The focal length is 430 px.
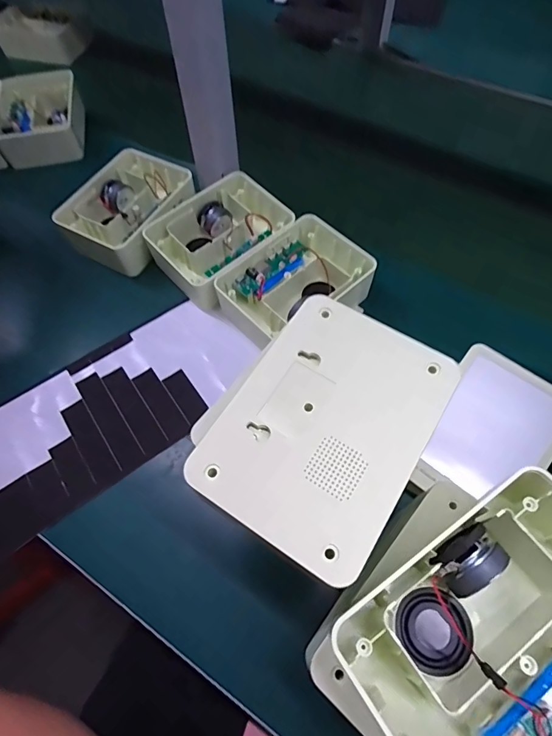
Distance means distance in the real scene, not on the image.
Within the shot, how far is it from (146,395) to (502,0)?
100.3 cm

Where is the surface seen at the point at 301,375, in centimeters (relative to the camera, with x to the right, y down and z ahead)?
(1.4, 0.4, 24.4)

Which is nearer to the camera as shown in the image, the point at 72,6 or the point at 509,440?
the point at 509,440

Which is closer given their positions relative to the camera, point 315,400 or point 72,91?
point 315,400

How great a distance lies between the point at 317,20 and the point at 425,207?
0.41 metres

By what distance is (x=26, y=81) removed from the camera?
61.4 centimetres

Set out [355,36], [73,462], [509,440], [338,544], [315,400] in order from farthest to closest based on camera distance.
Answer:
[355,36] > [73,462] > [509,440] > [315,400] > [338,544]

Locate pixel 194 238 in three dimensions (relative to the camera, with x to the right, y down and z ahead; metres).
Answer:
(-0.097, -0.153, 0.504)

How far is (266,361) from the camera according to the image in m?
0.25

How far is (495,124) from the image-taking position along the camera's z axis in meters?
0.58

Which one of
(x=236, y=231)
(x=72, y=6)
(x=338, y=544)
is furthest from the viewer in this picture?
(x=72, y=6)

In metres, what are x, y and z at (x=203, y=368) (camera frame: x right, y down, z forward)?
(-0.076, 0.000, 0.445)

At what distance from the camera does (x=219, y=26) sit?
1.301ft

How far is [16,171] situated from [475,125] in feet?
2.09

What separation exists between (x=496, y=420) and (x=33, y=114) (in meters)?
0.69

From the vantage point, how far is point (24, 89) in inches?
23.97

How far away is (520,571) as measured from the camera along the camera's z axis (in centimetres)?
24.2

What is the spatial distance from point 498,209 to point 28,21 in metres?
0.79

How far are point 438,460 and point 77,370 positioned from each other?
0.36m

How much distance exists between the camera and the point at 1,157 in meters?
0.56

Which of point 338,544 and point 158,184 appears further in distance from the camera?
point 158,184

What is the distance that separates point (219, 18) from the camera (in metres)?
0.39

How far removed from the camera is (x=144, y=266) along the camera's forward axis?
0.50 meters
